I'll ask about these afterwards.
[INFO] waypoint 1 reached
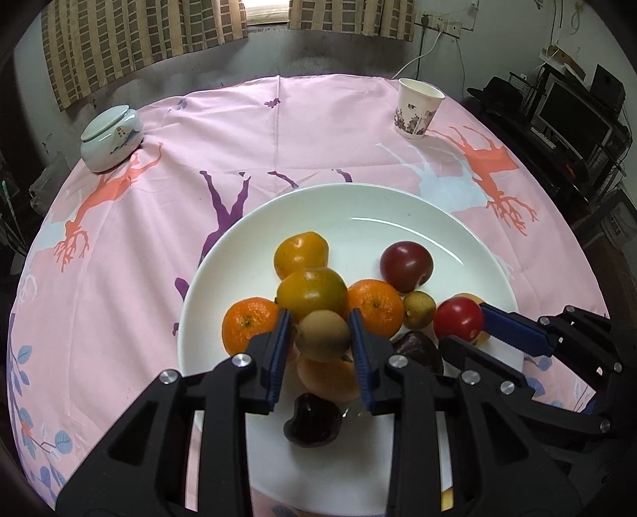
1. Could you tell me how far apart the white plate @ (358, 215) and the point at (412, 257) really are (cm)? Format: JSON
{"result_cm": 7.0}
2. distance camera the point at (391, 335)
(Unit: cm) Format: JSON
{"result_cm": 14.9}
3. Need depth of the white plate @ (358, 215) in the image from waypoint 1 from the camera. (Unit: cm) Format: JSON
{"result_cm": 21.6}
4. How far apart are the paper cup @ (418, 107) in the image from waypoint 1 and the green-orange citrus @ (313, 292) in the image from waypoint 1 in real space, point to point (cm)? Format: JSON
{"result_cm": 30.8}
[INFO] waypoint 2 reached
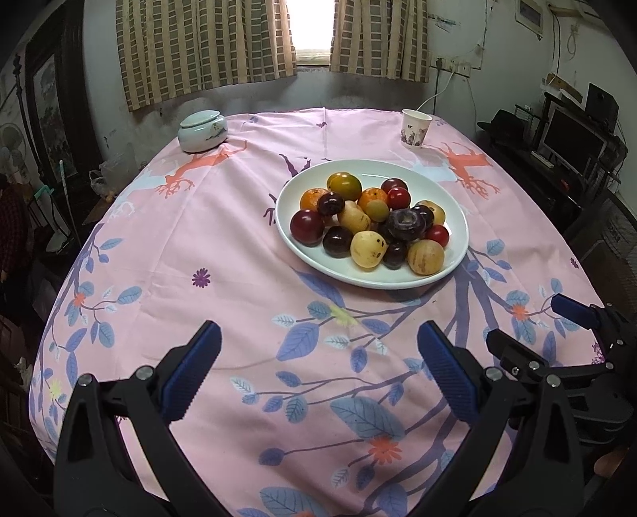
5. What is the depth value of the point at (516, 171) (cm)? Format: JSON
{"result_cm": 84.3}
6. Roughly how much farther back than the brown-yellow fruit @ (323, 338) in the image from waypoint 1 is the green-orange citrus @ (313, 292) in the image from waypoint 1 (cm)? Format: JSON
{"result_cm": 3.1}
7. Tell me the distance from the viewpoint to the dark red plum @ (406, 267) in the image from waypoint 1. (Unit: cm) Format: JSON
{"result_cm": 16.3}
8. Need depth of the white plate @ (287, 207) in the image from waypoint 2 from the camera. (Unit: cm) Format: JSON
{"result_cm": 32.1}
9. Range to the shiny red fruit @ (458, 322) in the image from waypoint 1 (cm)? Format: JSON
{"result_cm": 11.4}
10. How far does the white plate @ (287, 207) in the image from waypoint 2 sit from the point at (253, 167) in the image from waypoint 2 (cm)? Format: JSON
{"result_cm": 18.7}
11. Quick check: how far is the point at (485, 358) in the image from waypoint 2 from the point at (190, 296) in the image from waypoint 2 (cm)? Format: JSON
{"result_cm": 33.2}
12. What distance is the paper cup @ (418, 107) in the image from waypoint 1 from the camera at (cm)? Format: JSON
{"result_cm": 28.3}
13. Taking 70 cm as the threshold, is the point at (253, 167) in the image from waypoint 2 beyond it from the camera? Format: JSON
{"result": false}
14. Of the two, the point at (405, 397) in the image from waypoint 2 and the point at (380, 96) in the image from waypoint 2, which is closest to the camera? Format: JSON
{"result": "point at (405, 397) in the image from waypoint 2"}
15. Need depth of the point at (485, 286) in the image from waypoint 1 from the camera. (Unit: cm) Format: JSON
{"result_cm": 17.6}
